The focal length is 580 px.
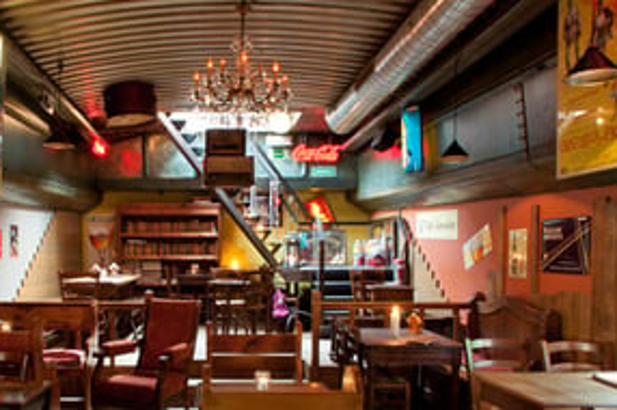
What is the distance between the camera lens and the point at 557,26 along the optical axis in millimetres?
5541

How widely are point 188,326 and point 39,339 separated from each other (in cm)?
178

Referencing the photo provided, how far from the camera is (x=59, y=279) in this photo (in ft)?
33.2

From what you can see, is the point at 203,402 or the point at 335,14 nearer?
the point at 203,402

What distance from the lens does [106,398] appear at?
16.5 ft

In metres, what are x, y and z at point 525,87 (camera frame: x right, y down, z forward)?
(2.04, -1.10, 6.49)

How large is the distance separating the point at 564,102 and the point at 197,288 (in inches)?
314

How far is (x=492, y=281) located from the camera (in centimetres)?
771

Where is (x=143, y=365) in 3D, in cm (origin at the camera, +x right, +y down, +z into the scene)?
(-174, 168, 562)

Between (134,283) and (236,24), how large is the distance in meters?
6.92

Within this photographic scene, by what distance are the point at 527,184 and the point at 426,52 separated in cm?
212

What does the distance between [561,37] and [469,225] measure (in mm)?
3817

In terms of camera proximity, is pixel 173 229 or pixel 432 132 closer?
pixel 432 132

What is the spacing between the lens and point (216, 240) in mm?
13062

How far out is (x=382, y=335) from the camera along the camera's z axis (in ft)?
18.1

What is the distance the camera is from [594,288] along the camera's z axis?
225 inches

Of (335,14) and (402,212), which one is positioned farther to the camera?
(402,212)

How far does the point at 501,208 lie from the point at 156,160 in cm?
739

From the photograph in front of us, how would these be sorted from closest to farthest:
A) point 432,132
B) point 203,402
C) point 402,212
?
point 203,402 < point 432,132 < point 402,212

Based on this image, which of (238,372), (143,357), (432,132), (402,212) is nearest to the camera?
(238,372)

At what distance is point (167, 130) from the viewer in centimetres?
1124

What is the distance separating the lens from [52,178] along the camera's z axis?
29.8ft

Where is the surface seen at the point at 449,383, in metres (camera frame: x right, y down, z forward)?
(1.24, 1.68, 5.51)
